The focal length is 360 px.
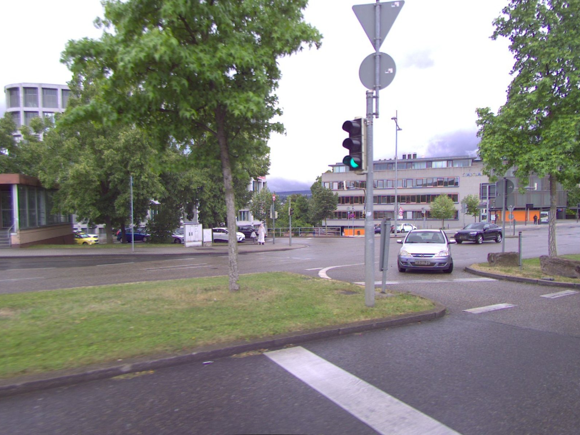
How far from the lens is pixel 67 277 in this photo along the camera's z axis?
32.9ft

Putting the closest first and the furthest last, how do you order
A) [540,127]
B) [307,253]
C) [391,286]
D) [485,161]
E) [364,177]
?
[364,177], [391,286], [540,127], [485,161], [307,253]

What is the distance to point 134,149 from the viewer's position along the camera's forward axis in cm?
1913

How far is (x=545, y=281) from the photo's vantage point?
945 cm

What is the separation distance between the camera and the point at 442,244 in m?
11.8

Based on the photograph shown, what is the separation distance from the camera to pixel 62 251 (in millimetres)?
16974

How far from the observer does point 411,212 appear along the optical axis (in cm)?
7648

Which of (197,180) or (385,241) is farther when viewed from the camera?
(197,180)

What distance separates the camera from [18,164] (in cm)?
3039

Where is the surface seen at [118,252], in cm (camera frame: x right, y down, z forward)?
(-897, 177, 1817)

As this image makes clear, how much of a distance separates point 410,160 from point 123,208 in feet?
225

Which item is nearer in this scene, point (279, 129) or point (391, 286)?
point (279, 129)

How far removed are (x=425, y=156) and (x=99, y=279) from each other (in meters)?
75.9

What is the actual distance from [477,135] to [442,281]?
19.3 ft

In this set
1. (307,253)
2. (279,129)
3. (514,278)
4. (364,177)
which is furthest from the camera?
(307,253)

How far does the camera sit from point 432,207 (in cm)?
6063

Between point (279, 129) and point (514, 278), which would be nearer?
point (279, 129)

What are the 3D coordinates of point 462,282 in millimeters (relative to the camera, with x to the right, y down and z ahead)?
(4410, 1599, 9433)

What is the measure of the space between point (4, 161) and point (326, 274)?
31640mm

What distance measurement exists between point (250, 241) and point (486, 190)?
2692cm

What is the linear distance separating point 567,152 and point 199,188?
64.1ft

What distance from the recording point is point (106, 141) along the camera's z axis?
2075cm

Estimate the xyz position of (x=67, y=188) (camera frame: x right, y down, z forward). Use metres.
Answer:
(-12.42, -1.58, 19.31)
